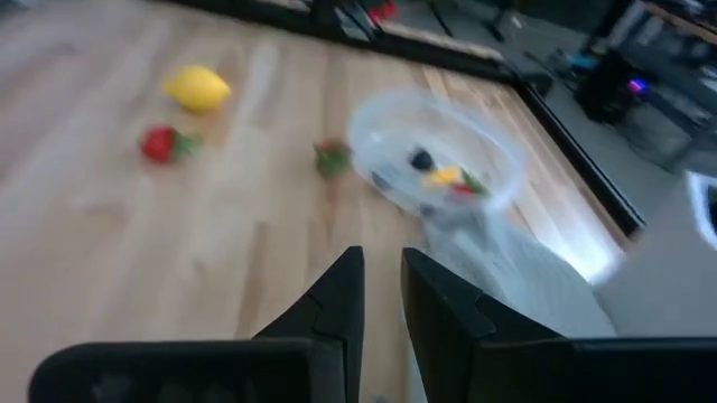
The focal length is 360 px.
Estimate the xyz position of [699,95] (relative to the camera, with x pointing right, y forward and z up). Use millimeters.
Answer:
(2526, 2687, 776)

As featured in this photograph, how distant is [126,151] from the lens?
0.31 metres

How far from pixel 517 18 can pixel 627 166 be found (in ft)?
8.91

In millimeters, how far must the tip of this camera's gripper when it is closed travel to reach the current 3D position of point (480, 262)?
141

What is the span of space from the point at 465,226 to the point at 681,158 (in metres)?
3.44

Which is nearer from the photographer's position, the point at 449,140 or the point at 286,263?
the point at 286,263

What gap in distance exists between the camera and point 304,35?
0.58m

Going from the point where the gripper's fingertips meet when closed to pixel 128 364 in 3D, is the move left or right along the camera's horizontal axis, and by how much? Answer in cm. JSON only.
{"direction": "left", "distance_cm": 3.3}

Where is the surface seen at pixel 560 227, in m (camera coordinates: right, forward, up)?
(0.217, 0.392, -0.029)

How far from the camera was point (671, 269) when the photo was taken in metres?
0.20

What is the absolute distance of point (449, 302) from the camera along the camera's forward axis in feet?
0.24

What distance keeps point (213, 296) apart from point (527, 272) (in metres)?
0.20

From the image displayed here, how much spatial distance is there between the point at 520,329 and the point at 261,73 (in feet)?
1.52

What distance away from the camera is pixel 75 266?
8.91 inches

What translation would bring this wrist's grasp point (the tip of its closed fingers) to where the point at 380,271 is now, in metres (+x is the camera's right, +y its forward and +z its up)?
(0.007, 0.177, -0.037)

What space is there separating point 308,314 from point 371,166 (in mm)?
260

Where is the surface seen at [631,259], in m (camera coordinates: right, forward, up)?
(0.174, 0.231, -0.037)

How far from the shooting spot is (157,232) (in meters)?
0.26

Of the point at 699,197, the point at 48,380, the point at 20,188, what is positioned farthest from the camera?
the point at 20,188

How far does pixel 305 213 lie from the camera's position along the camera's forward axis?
1.017 ft

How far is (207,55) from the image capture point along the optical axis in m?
0.46

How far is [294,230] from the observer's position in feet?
0.96

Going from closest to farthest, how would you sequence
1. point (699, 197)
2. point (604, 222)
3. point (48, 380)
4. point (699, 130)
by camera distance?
point (48, 380)
point (699, 197)
point (604, 222)
point (699, 130)

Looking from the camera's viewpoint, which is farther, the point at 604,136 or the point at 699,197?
the point at 604,136

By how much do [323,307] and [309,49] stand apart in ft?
1.78

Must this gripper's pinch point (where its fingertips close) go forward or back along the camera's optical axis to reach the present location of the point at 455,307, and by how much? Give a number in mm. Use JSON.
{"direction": "back", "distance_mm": 39}
